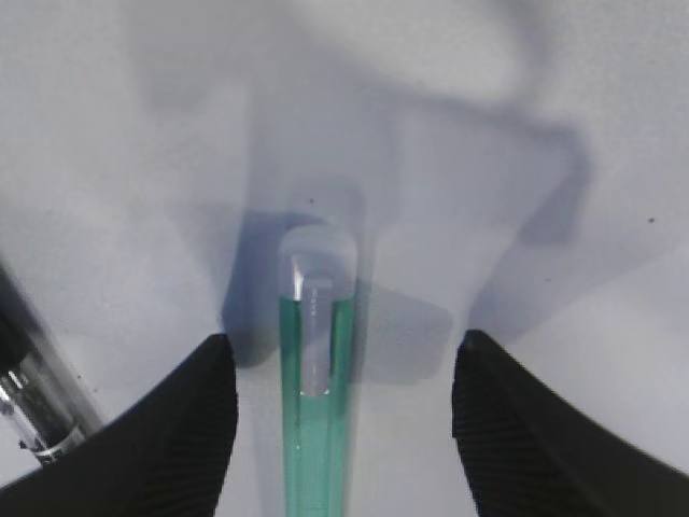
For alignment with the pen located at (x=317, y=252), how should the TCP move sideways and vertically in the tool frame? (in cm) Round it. 0 centimetres left, 3 centimetres up
